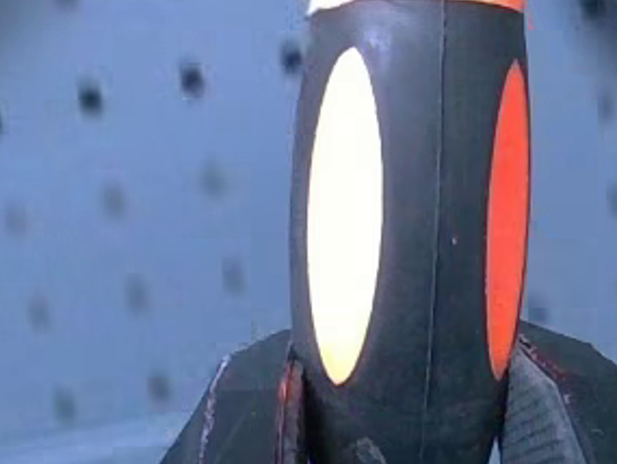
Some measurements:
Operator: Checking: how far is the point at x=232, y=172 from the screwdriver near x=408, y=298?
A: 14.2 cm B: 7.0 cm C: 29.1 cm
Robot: A
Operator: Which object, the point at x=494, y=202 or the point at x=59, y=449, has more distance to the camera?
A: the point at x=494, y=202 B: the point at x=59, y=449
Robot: B
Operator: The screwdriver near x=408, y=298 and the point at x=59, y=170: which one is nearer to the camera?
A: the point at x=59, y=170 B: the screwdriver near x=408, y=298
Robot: B
